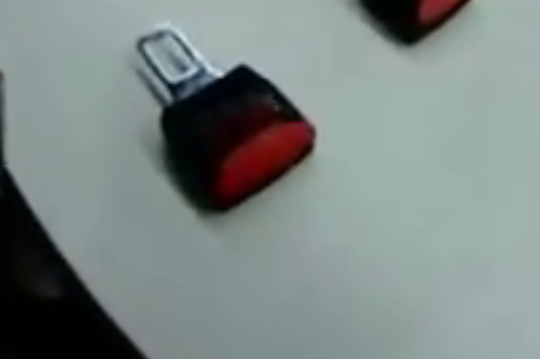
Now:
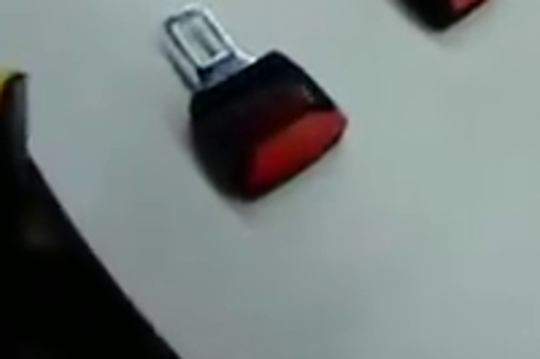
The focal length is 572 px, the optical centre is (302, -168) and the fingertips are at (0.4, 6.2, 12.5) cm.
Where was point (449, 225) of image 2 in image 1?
[425, 232]
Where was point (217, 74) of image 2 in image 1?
[187, 88]
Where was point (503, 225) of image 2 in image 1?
[482, 231]
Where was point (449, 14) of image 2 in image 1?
[418, 28]
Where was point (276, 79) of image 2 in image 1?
[243, 91]
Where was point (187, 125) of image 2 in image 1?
[159, 139]
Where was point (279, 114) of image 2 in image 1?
[246, 125]
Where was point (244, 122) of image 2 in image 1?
[212, 133]
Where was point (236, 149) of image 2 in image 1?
[204, 161]
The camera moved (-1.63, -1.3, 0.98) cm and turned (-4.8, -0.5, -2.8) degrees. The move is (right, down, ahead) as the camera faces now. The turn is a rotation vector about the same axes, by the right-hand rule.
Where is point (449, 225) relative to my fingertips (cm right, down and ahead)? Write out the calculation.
In image 1: (425, 232)
Lens distortion: significant, but it mostly cancels in the depth
Corrected for the turn = (425, 232) rotated by (4.8, 0.5, 2.8) degrees = (406, 170)
Shift in y = 170 - 225 = -55 px
Pixels from centre = 170 - (-168) = 338 px
Depth = (focal length * move down - pixels from centre * move ahead) / shift = (572 * (-1.3) - 338 * 0.98) / (-55) = (-743.6 - 331.24) / (-55) = -1074.84 / (-55) = 19.5 cm
Right of the camera ~ 6.3 cm
Down from the camera ~ 16.7 cm
From the fingertips = (right, down, depth) - fingertips = (6.3, 16.7, 19.5) - (0.4, 6.2, 12.5) = (5.9, 10.5, 7.0) cm
Would the fingertips close on that exact spot? no
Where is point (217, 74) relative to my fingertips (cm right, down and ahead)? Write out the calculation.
In image 1: (187, 88)
Lens distortion: too large to triangulate
Depth ~ 22.5 cm
Right of the camera ~ -3.6 cm
Down from the camera ~ 10.3 cm
From the fingertips = (right, down, depth) - fingertips = (-3.6, 10.3, 22.5) - (0.4, 6.2, 12.5) = (-4.0, 4.1, 10.0) cm
Would the fingertips close on that exact spot? no
